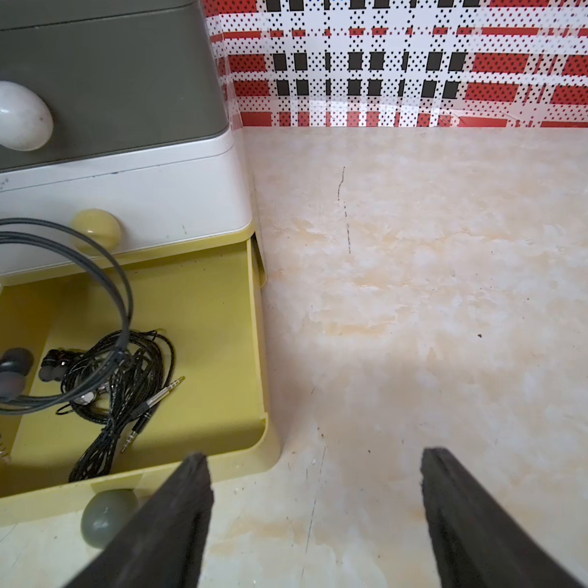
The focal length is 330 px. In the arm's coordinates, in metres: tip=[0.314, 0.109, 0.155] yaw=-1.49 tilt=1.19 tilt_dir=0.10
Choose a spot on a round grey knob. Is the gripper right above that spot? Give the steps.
Round grey knob: pixel (106, 515)
Spot straight below the gripper: (328, 544)
Offset right in the image ≈ -0.123 m
Offset up in the image ≈ 0.008 m
Image right, in the arm's axes = (cos(yaw), sin(yaw)) = (cos(-1.49), sin(-1.49)) = (0.081, -0.997)
Image up, in the arm's axes = (-sin(yaw), cos(yaw)) = (0.997, 0.081)
Move = offset right × image right + offset up × image up = -0.123 × (0.081, -0.997) + 0.008 × (0.997, 0.081) = (-0.002, 0.123) m
New position = tip + move = (0.314, 0.109) + (-0.002, 0.123) = (0.312, 0.232) m
Distance to move = √((-0.002)² + 0.123²) = 0.123 m
Lined up (within 0.02 m)? 0.123 ≥ 0.02, so no
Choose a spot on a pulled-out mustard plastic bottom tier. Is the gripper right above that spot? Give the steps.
Pulled-out mustard plastic bottom tier: pixel (198, 297)
Spot straight below the gripper: (328, 544)
Offset right in the image ≈ -0.117 m
Offset up in the image ≈ 0.175 m
Image right, in the arm's axes = (cos(yaw), sin(yaw)) = (cos(-1.49), sin(-1.49)) = (0.081, -0.997)
Image up, in the arm's axes = (-sin(yaw), cos(yaw)) = (0.997, 0.081)
Move = offset right × image right + offset up × image up = -0.117 × (0.081, -0.997) + 0.175 × (0.997, 0.081) = (0.165, 0.131) m
New position = tip + move = (0.314, 0.109) + (0.165, 0.131) = (0.479, 0.240) m
Distance to move = √(0.165² + 0.131²) = 0.211 m
Lined up (within 0.02 m)? 0.211 ≥ 0.02, so no
